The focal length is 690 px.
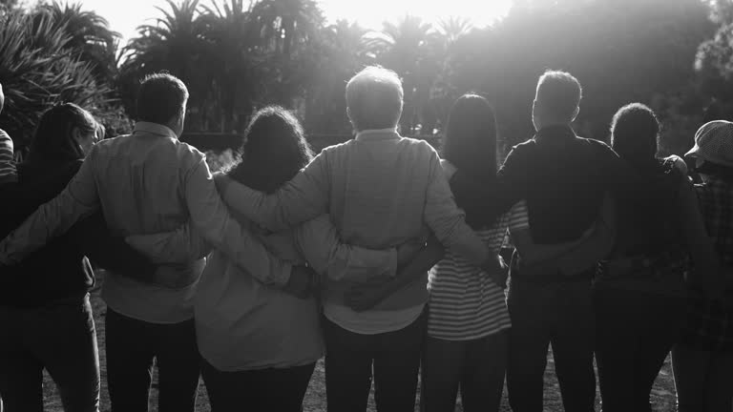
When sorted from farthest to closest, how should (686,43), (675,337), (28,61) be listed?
(686,43) > (28,61) > (675,337)

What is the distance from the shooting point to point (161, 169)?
111 inches

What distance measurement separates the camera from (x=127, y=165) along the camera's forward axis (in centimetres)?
283

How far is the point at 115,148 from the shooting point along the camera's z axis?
2.87m

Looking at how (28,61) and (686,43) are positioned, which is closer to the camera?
(28,61)

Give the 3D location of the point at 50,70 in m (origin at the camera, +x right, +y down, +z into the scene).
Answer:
(-4.59, -1.97, 9.96)

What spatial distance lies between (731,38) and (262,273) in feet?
58.4

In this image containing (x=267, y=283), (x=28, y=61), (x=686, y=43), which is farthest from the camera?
(x=686, y=43)

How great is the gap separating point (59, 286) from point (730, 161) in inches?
129

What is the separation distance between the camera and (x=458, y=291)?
3.02 m

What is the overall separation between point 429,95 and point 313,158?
179ft

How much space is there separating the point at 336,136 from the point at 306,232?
25.6 m

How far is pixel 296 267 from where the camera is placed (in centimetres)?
286

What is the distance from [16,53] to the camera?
916 cm

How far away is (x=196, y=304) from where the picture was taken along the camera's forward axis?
2.87m

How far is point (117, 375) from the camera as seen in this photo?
2.92m

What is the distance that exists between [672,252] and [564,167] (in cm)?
76

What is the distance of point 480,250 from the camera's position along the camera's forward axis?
291 cm

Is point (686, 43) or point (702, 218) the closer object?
point (702, 218)

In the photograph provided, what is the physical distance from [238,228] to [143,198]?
44 cm

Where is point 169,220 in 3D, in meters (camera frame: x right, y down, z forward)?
(-0.83, 0.06, 2.89)

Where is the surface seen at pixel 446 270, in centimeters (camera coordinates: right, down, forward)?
(36, 29, 306)

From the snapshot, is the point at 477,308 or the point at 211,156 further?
the point at 211,156
